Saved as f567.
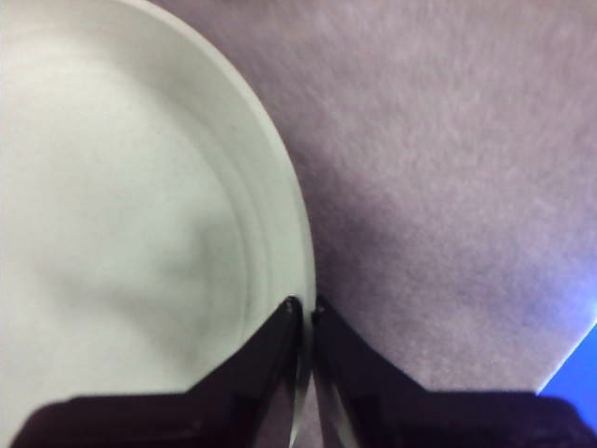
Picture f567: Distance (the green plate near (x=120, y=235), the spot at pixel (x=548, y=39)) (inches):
6.9
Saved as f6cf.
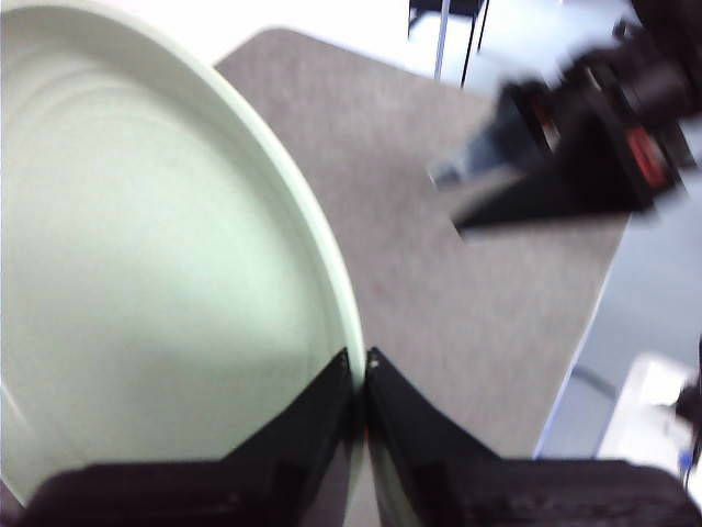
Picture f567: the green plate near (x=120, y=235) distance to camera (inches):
6.5
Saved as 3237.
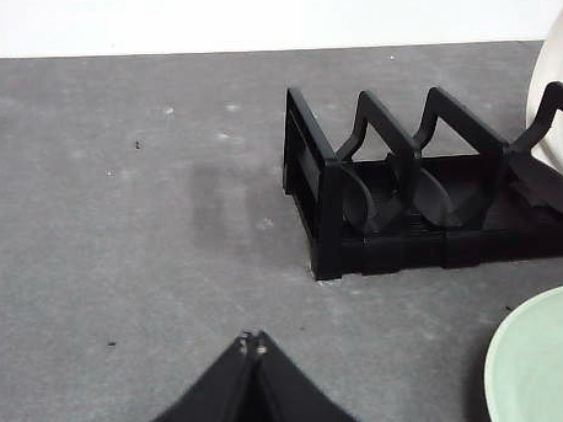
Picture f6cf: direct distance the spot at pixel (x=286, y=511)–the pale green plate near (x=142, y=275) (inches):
4.9
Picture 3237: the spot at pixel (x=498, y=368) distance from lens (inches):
9.9
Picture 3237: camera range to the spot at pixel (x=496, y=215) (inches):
15.3
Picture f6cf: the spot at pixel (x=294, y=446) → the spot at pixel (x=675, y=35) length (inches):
10.1
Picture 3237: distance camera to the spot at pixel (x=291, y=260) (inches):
13.8
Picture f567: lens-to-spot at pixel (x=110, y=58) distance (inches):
5.9
